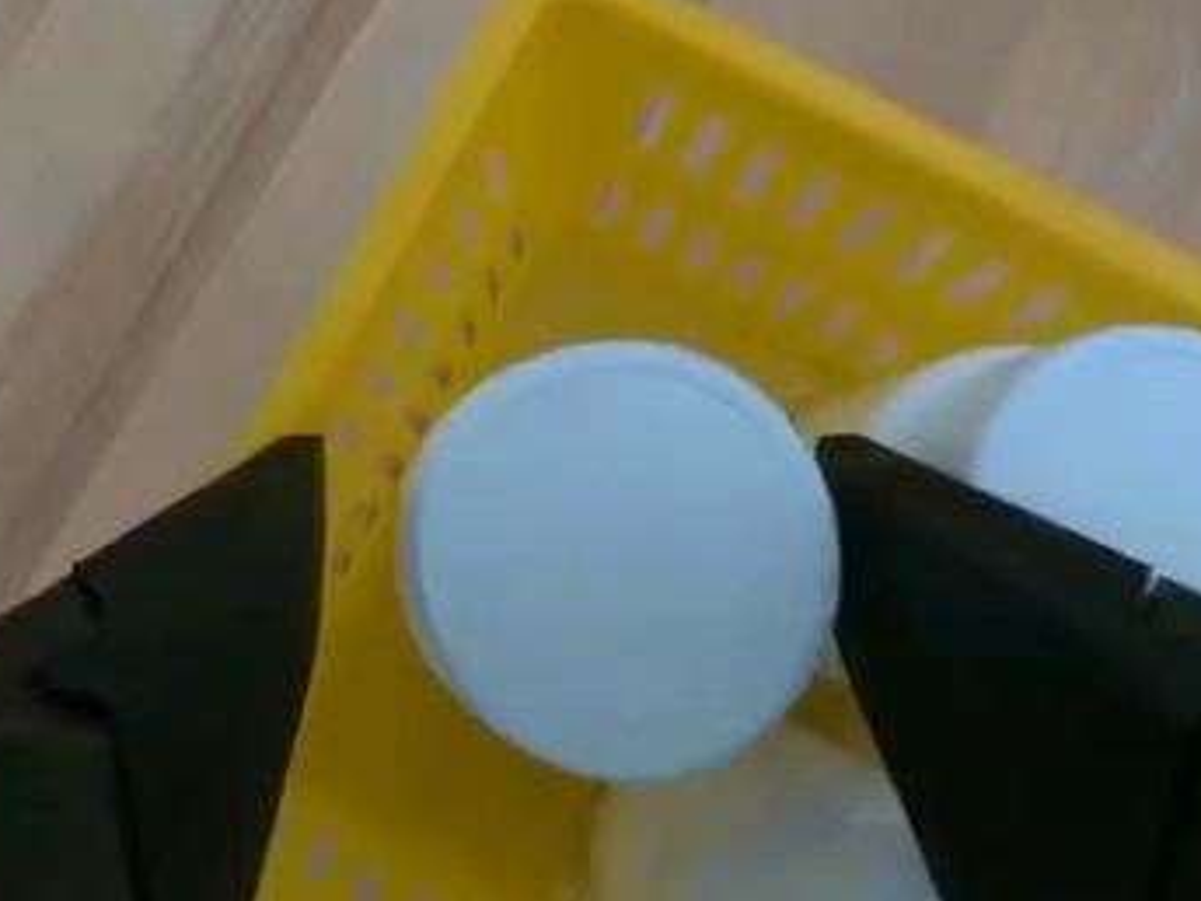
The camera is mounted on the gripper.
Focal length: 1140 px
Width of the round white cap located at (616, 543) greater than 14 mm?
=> yes
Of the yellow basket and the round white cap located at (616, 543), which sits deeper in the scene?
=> yellow basket
